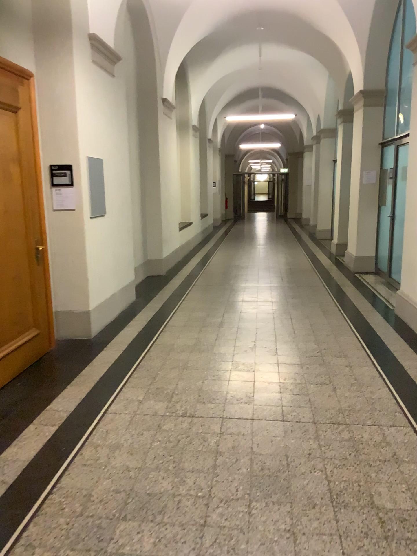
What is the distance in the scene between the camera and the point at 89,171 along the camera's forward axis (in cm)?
475

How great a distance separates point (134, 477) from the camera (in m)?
2.47

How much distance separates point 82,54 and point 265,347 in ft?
10.9

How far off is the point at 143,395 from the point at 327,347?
6.15 feet

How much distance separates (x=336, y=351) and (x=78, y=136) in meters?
3.16

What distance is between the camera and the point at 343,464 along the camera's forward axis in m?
2.56

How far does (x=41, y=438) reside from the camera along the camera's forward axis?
2.87 meters

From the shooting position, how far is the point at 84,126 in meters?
4.64

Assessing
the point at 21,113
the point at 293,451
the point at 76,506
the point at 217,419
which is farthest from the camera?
the point at 21,113

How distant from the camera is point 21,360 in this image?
3859 mm

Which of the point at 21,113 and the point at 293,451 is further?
the point at 21,113

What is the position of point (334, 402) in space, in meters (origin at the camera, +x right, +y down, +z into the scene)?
(0.90, 0.92, 3.30)

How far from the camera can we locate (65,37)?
425 cm

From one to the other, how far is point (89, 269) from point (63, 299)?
41cm

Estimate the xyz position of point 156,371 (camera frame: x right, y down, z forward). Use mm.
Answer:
(-426, 828, 3861)

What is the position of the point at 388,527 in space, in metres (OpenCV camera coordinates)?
(0.82, 1.16, 2.10)

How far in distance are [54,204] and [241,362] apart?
2.29 m

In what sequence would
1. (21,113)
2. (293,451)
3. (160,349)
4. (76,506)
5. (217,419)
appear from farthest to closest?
(160,349)
(21,113)
(217,419)
(293,451)
(76,506)

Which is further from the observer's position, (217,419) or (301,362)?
(301,362)

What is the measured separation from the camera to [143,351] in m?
4.30

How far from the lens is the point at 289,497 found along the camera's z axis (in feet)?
7.57

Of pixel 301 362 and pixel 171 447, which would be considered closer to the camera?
pixel 171 447

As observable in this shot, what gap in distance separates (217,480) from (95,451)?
761 millimetres
